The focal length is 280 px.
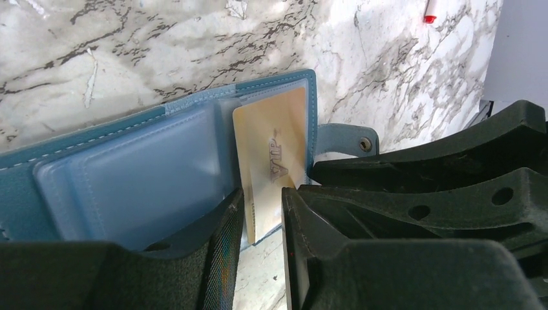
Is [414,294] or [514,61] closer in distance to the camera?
[414,294]

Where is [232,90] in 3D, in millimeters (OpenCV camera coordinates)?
(-21, -33, 136)

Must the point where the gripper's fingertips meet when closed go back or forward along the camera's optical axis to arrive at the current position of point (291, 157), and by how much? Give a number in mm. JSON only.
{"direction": "forward", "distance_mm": 27}

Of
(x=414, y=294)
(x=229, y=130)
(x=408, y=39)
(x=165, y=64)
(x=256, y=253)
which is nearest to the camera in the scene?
(x=414, y=294)

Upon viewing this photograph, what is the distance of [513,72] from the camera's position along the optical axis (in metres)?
0.50

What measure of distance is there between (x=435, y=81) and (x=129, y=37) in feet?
1.09

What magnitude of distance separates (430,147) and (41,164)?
172 millimetres

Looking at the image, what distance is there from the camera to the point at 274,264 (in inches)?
8.28

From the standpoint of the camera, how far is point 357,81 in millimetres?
213

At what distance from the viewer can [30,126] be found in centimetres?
8.9

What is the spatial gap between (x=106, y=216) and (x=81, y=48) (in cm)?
5.9

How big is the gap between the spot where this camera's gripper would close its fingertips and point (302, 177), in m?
0.05

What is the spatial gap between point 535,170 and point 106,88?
6.84 inches

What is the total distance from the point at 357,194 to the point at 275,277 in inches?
4.16

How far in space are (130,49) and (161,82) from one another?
16 millimetres

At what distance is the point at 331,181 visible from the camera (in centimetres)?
19.5

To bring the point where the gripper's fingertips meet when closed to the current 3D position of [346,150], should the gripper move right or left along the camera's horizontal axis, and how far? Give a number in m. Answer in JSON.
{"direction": "right", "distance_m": 0.056}

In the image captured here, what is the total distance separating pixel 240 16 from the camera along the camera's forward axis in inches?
5.09

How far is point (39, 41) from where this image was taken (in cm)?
8.5

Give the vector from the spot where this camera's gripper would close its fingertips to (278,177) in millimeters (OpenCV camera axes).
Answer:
(9, -7, 23)

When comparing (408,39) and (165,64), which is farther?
(408,39)

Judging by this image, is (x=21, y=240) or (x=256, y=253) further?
(x=256, y=253)

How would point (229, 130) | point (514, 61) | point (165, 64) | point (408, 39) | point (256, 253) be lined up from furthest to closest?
point (514, 61), point (408, 39), point (256, 253), point (229, 130), point (165, 64)

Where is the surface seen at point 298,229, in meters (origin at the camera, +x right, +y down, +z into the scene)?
(0.007, 0.022, 0.088)

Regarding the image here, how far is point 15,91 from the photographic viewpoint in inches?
3.34

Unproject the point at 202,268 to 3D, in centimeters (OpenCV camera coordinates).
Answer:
(-1.7, 2.5, 6.5)

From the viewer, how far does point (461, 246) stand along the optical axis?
0.111 feet
